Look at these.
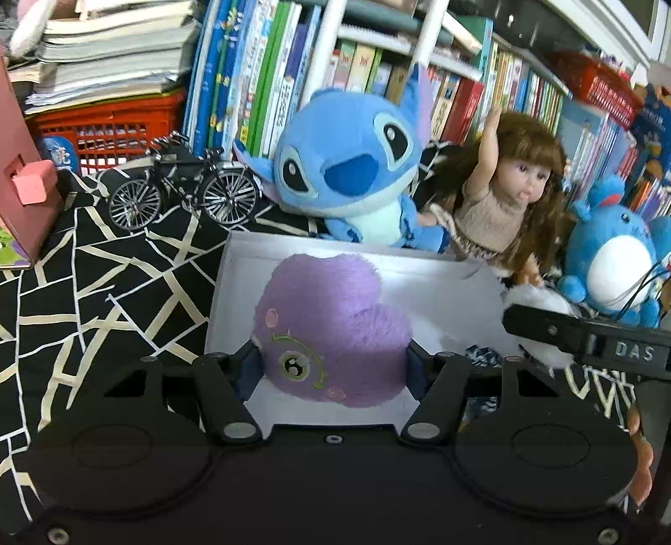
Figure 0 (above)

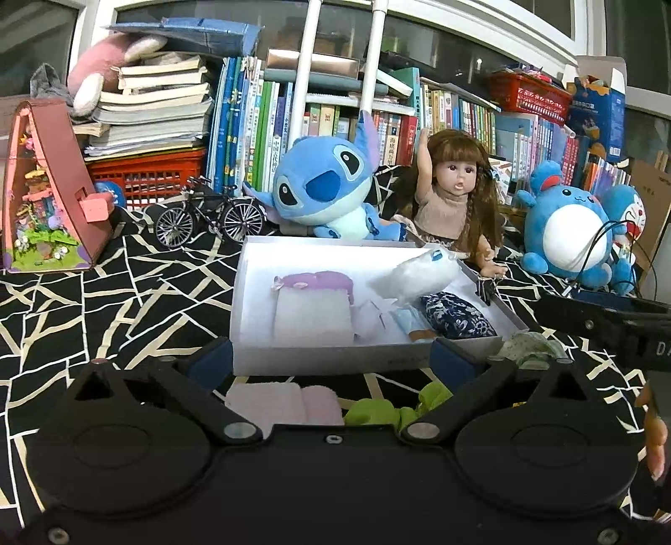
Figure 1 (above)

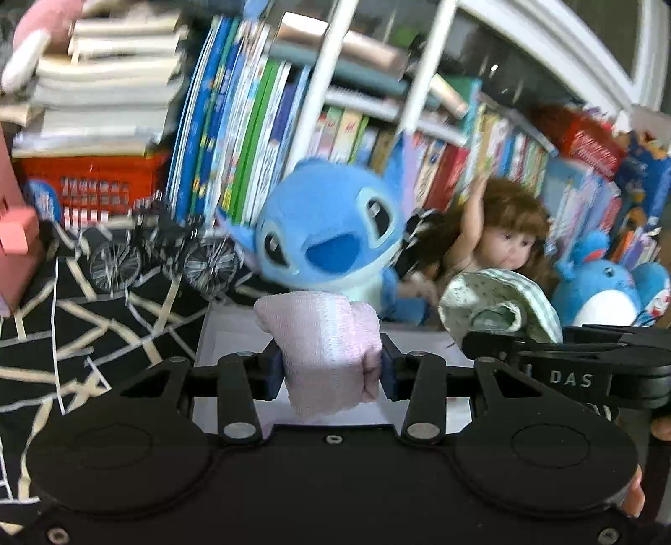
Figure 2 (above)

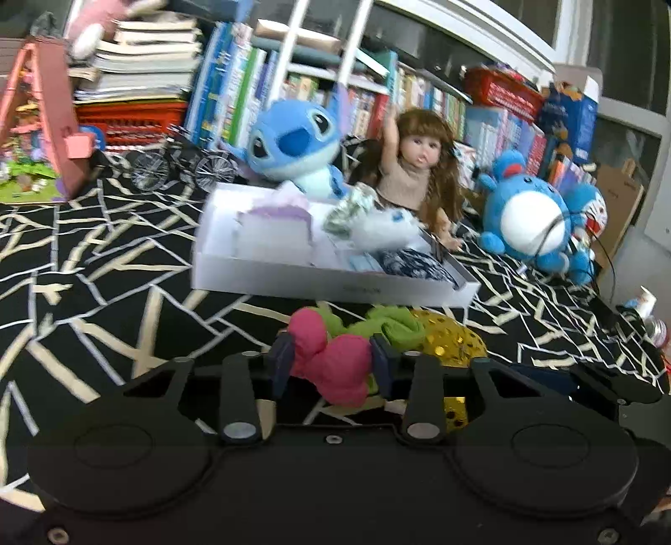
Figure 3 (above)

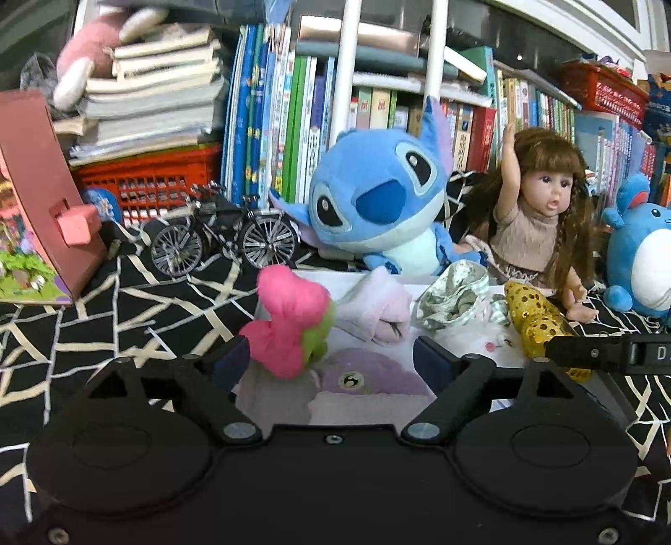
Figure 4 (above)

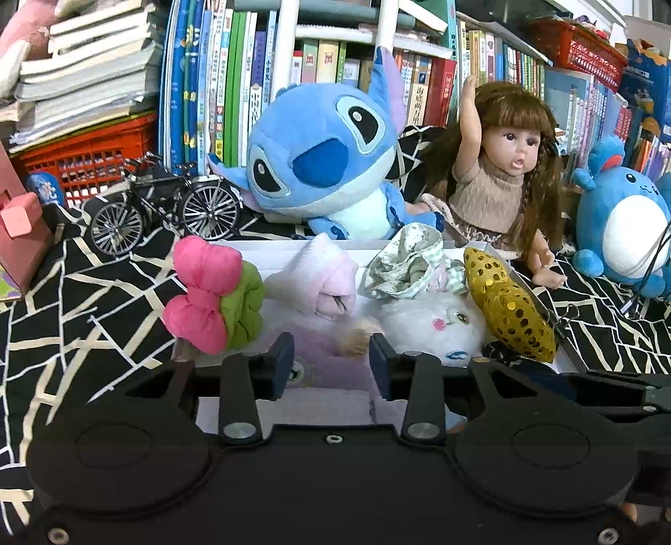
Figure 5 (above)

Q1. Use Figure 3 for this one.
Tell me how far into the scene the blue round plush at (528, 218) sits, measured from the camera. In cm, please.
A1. Roughly 52.8 centimeters.

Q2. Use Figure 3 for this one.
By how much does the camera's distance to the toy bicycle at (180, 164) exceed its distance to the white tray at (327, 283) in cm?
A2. Roughly 17.0 centimeters.

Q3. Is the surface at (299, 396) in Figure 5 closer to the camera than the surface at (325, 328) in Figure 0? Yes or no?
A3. No.

